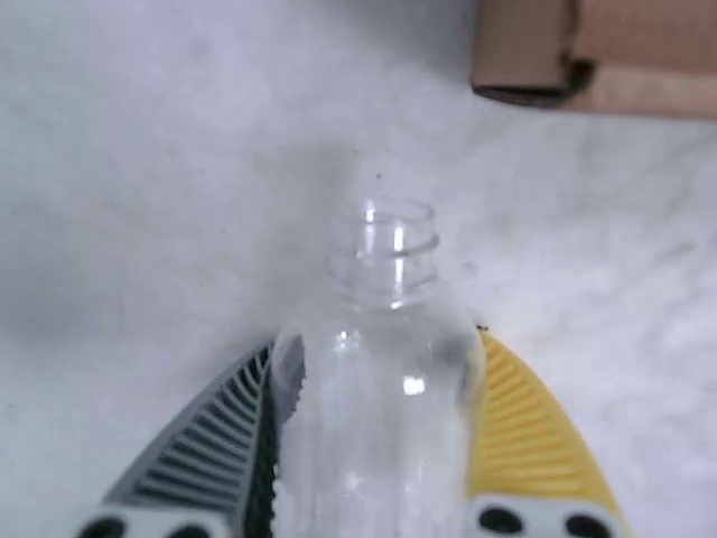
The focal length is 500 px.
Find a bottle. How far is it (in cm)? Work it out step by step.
Position in the image: (376, 361)
Endpoints: (271, 368), (483, 368)
Apparent size = 483 - 271 = 212 px
True size: about 5.6 cm
Distance = focal length * true size / apparent size = 500 * 5.6 / 212 = 13.2 cm
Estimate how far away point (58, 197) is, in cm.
11.3
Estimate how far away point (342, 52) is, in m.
0.103
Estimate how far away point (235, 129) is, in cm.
10.8
